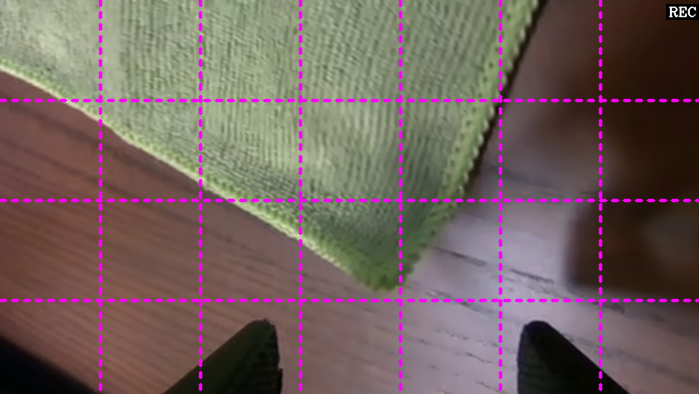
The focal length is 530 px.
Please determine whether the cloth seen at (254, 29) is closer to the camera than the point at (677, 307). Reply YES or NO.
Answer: NO.
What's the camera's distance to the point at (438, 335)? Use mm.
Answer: 124 millimetres.
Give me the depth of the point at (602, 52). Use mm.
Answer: 82 millimetres.
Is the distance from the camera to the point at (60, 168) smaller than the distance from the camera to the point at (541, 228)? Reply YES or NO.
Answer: NO.
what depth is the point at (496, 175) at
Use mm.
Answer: 100 millimetres.
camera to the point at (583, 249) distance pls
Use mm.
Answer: 97 millimetres.
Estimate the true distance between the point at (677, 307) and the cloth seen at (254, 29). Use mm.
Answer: 103 millimetres.
